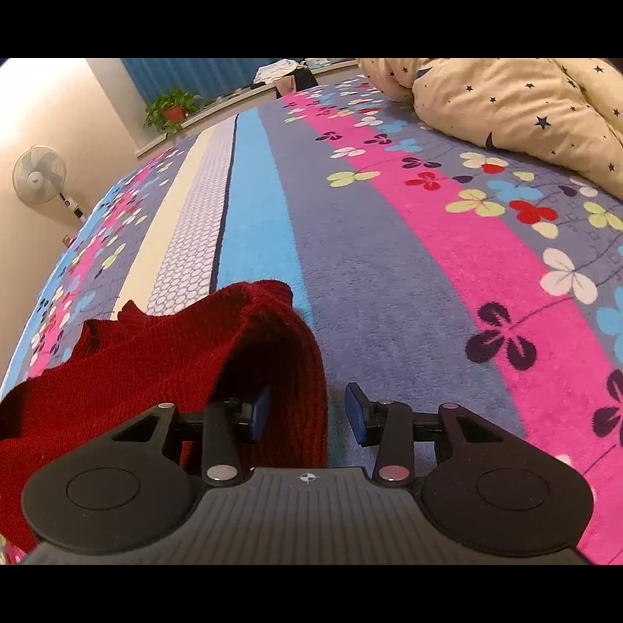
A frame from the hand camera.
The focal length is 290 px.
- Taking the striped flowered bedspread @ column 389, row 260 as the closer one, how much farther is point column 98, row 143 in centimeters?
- 109.4 cm
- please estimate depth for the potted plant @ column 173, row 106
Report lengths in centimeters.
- 151.6 cm
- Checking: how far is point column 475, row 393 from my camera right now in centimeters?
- 17.4 cm
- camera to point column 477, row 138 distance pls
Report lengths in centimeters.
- 36.4 cm
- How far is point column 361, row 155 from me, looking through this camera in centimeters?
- 45.5 cm
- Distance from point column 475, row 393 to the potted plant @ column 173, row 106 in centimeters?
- 231.9 cm
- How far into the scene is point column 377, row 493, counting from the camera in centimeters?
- 5.0 cm
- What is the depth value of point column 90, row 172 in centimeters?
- 147.7 cm
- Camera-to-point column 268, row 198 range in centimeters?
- 43.6 cm
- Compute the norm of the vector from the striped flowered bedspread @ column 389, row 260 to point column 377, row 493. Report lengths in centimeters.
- 25.0 cm
